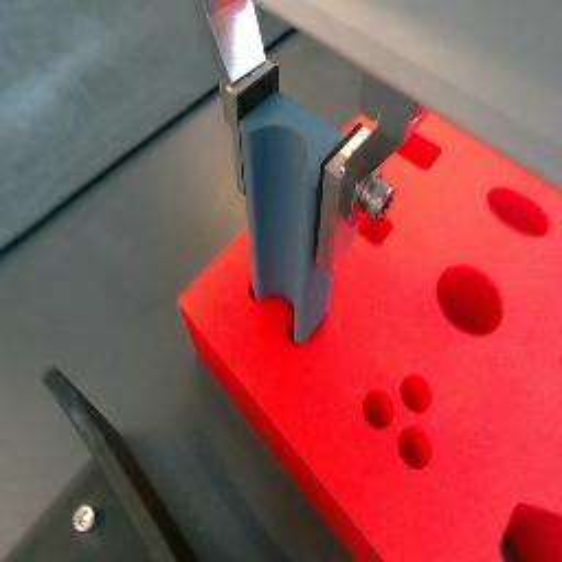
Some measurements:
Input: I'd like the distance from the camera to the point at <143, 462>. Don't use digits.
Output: Twenty centimetres
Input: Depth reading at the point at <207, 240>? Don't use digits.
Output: Twenty-eight centimetres
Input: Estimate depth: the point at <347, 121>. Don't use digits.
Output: Thirty-four centimetres
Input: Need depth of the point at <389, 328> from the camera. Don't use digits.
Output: Eighteen centimetres
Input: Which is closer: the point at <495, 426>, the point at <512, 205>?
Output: The point at <495, 426>
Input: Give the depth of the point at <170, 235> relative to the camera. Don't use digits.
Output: Twenty-eight centimetres
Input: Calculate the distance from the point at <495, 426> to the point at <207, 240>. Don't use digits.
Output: Twenty-one centimetres
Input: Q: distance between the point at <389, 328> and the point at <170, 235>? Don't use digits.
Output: Eighteen centimetres
